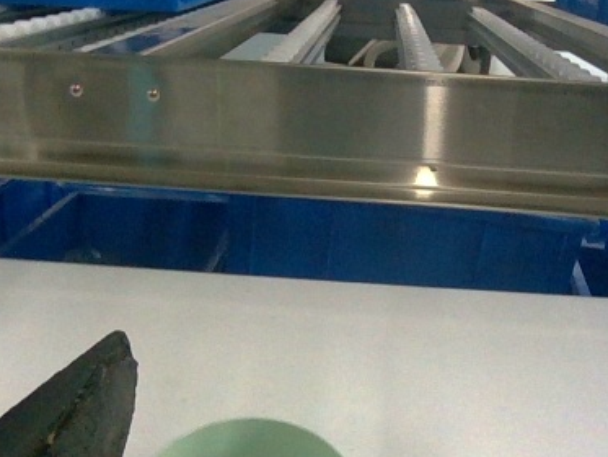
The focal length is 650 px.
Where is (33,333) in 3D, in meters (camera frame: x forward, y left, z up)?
(0.500, 0.200, -0.078)

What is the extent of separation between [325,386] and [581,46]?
24.85 inches

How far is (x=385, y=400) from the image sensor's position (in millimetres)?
446

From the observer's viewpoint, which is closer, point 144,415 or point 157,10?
point 144,415

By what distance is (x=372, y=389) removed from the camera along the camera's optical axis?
455 mm

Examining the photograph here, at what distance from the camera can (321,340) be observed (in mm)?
495

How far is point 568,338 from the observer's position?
50.0 cm

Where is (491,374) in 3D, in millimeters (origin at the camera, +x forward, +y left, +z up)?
(467, -136, -106)

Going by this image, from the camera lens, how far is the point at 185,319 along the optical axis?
51.3 cm

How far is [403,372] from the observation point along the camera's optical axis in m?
0.468

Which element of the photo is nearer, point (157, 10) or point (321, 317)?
point (321, 317)

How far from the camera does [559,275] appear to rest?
2.780 feet

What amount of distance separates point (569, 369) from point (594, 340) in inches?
1.72

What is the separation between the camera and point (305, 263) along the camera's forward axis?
858mm

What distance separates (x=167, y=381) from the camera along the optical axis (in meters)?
0.459

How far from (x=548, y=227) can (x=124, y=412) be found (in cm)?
80.5

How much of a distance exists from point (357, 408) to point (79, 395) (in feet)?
1.223

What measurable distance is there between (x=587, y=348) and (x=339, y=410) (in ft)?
0.667

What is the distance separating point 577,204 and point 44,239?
3.304 feet

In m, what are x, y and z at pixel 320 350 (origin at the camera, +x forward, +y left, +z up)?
(0.487, -0.013, -0.090)
